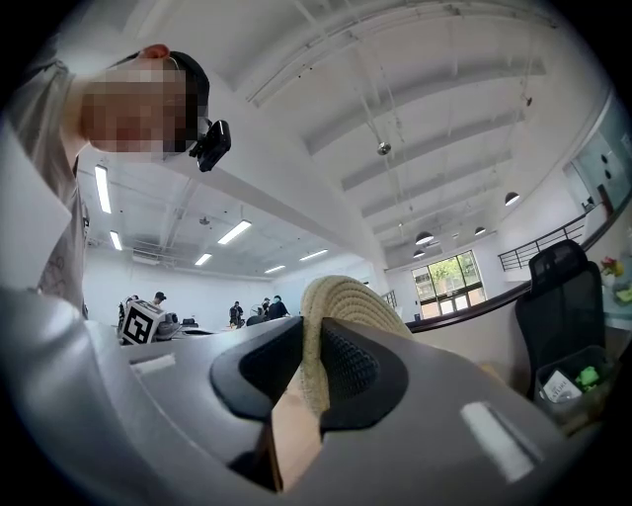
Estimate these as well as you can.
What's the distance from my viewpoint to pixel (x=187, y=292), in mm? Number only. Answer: 4194
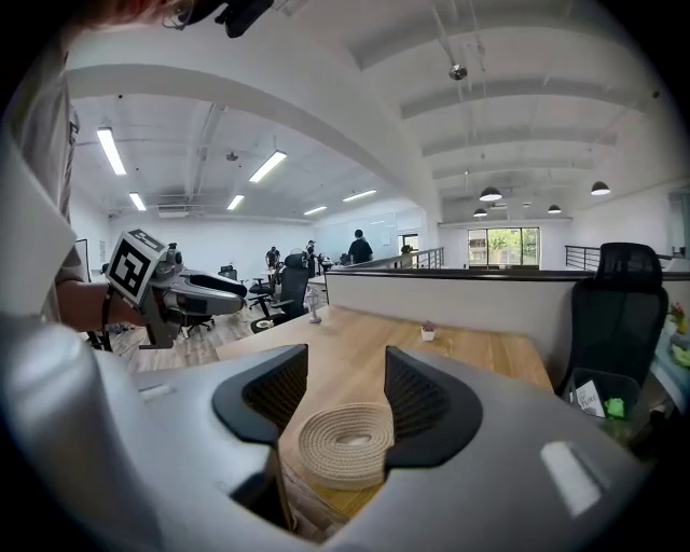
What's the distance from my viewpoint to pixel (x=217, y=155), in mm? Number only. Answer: 2646
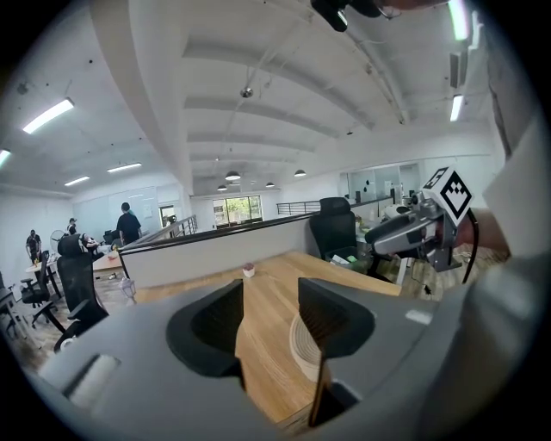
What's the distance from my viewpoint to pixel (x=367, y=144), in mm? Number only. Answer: 3926
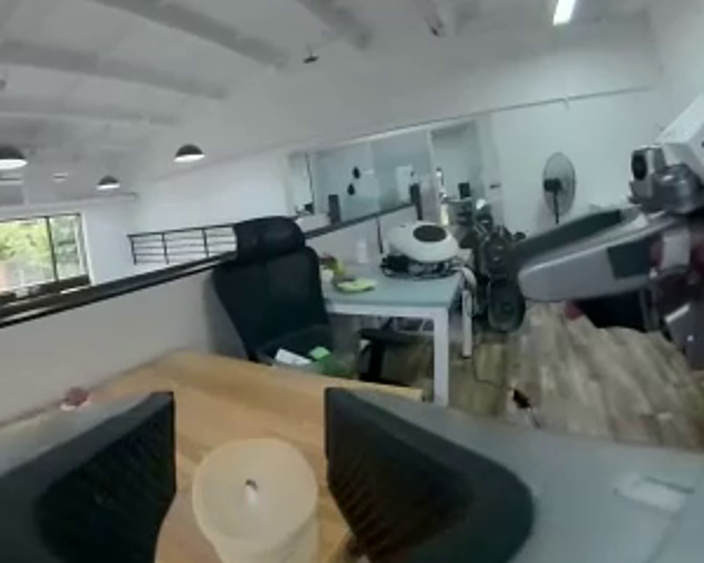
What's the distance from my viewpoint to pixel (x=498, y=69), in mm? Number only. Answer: 4593
